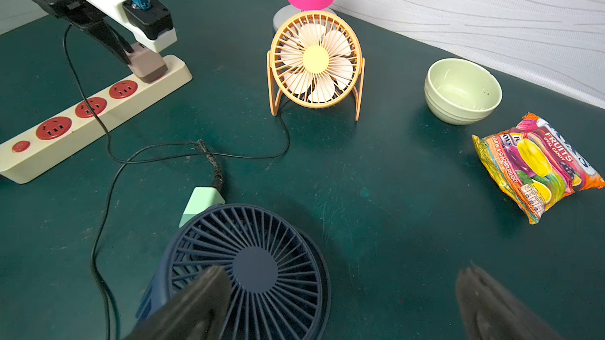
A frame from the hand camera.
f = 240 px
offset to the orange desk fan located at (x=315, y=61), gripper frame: left by 3.7 cm, up by 3.0 cm, forward by 30.8 cm
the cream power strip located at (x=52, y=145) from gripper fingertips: 43.9 cm
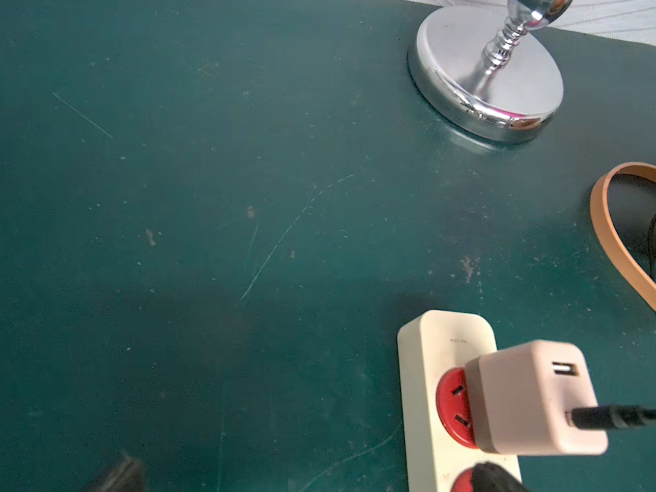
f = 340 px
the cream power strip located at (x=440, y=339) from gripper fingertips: 11.5 cm
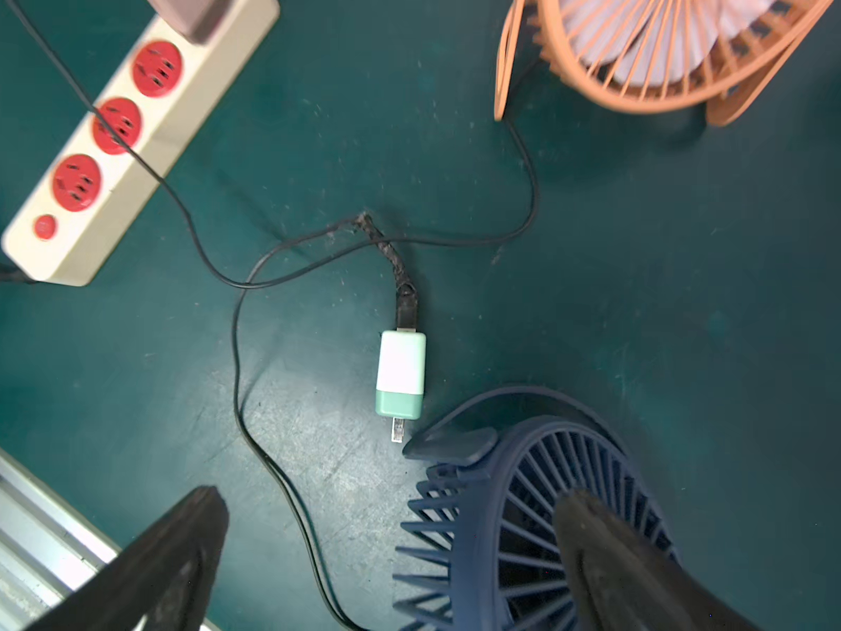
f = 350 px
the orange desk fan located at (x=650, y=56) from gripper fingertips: 24.0 cm
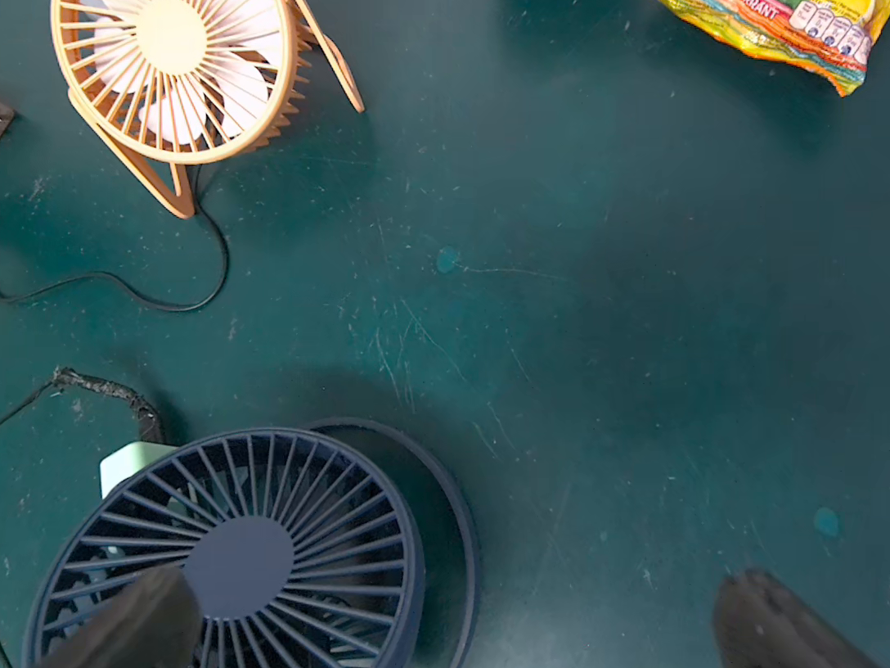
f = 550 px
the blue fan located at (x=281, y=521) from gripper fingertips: 13.5 cm
